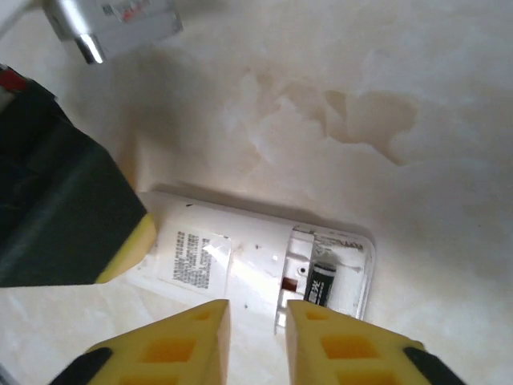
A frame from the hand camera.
* **the battery lateral side:** right
* **tool tip to the long slim white remote control along axis (centimeters):** 5.3
* **fingertip plane to the battery (centimeters):** 4.0
